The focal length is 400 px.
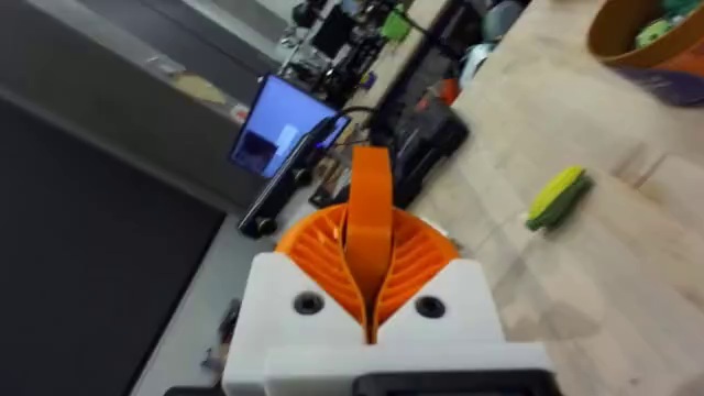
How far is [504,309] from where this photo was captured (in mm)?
478

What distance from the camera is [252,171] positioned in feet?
6.54

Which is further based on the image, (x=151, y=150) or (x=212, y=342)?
(x=151, y=150)

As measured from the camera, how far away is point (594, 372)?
1.149 ft

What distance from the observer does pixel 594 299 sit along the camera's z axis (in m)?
0.39

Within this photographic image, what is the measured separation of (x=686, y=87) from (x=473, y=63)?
0.67 m

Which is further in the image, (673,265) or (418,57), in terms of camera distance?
(418,57)

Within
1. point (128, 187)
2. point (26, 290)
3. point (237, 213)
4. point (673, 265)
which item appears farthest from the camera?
point (237, 213)

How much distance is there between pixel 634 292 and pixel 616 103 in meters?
0.25

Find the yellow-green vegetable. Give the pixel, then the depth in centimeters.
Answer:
(558, 195), 45.9 centimeters

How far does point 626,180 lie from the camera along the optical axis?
0.43 m

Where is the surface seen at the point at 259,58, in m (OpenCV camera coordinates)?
(-1.062, -1.455, 4.386)

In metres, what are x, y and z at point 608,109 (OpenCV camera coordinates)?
(0.317, -0.104, 0.504)

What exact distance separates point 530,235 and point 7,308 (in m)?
2.54

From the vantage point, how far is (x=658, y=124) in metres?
0.43

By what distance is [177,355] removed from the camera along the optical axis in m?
2.38

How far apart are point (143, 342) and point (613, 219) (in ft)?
8.42

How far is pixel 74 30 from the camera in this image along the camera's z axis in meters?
2.80
